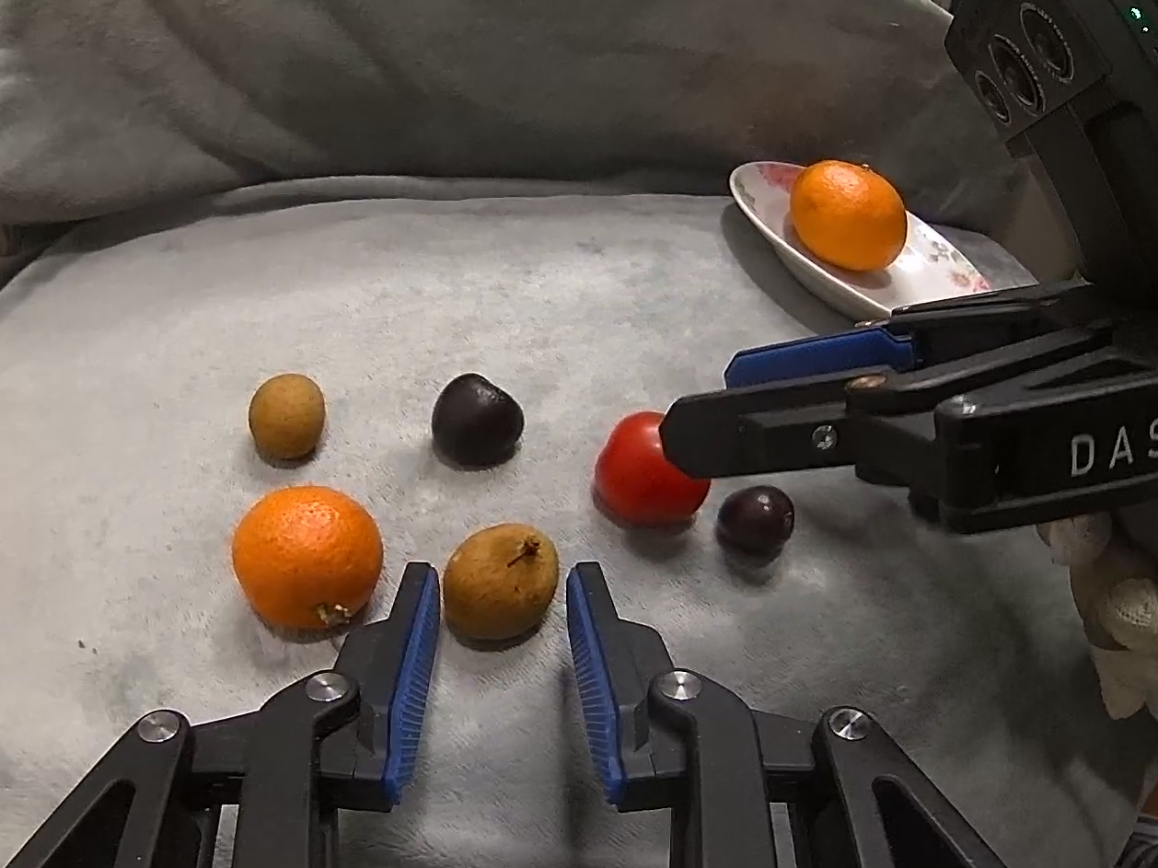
A gripper closing on the dark fruit at pixel (477, 421) needs an opening of about 1.1 in.
Going straight from the dark fruit at pixel (477, 421) to the tomato at pixel (639, 485) covers 2.0 in.
The distance of the mandarin at pixel (307, 552) from the round brown fruit at pixel (287, 415) is about 2.3 in.
From the viewpoint of this photo, the mandarin is 4.6 in away.
Of the pair the tomato and the folded grey blanket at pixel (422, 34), the one farther out is the folded grey blanket.
